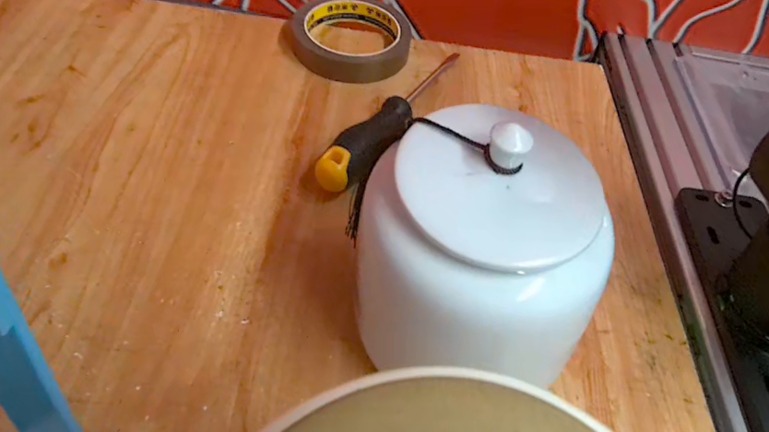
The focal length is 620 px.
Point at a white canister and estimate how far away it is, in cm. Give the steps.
Position in the image: (485, 249)
Opposite edges: (359, 228), (612, 256)
Apparent size = sqrt((612 - 359)^2 + (256 - 228)^2) = 255 px
Physical size: about 11.6 cm
Distance = focal length * physical size / apparent size = 620 * 11.6 / 255 = 28.2 cm
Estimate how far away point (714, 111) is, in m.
0.565
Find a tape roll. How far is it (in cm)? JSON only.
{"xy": [337, 10], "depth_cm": 55.7}
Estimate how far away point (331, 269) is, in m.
0.375
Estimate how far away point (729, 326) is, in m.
0.387
